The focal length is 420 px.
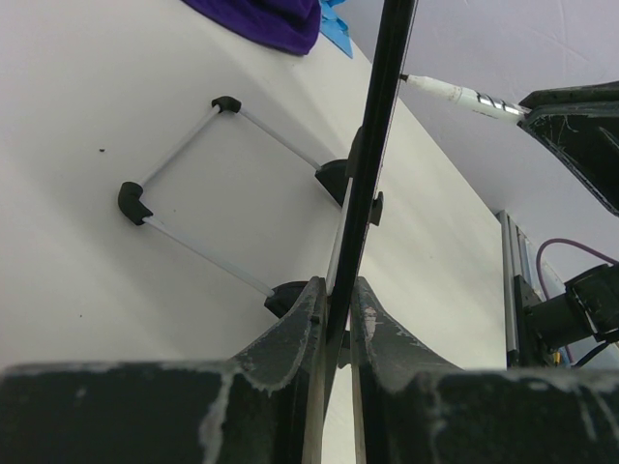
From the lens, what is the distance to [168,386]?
0.114 feet

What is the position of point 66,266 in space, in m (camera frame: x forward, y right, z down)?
(0.197, -0.109, 0.016)

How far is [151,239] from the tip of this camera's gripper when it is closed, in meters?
0.129

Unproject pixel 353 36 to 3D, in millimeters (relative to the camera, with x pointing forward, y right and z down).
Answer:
(712, 77, -336)

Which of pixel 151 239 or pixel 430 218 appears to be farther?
pixel 430 218

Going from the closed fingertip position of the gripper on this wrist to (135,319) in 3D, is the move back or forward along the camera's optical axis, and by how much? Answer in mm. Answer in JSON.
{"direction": "forward", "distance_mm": 57}

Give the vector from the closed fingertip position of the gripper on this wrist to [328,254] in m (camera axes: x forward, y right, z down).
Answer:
(0.183, 0.005, -0.001)

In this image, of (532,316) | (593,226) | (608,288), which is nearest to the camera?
(608,288)

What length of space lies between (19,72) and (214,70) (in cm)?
15.3

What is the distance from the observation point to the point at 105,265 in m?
0.209

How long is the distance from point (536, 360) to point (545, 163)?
39.4 cm

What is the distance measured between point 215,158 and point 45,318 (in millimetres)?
156

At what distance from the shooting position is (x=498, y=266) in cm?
60.5

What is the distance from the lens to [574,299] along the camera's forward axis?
0.497 meters

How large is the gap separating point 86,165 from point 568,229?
0.810m

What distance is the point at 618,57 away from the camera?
606 mm

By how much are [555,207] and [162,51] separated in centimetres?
71.8

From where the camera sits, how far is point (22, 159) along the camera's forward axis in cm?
21.0

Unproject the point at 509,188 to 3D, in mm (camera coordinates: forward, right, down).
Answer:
(759, 378, -81)

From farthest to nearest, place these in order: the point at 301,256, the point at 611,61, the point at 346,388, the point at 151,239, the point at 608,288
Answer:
the point at 611,61
the point at 608,288
the point at 301,256
the point at 346,388
the point at 151,239

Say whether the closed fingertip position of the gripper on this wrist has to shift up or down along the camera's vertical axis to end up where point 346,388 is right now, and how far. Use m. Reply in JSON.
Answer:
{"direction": "down", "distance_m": 0.083}

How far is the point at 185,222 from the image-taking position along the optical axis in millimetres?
255

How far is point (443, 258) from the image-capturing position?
19.08 inches

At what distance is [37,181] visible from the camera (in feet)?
0.685

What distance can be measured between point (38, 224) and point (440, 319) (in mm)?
339

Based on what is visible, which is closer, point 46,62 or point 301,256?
point 46,62

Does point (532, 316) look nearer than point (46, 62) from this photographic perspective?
No
